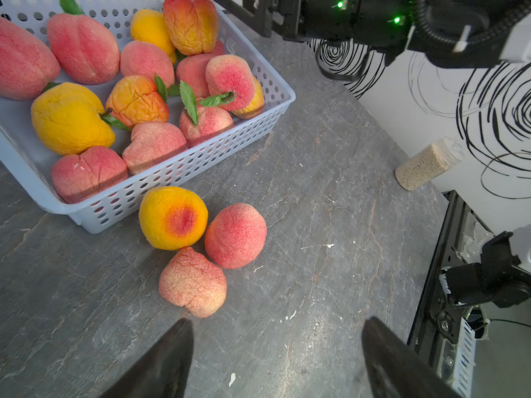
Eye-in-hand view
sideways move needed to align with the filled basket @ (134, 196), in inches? 6.1 to the left
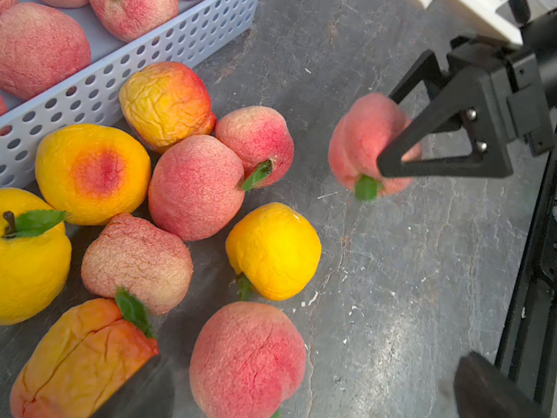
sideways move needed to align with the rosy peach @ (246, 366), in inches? 1.5 to the left
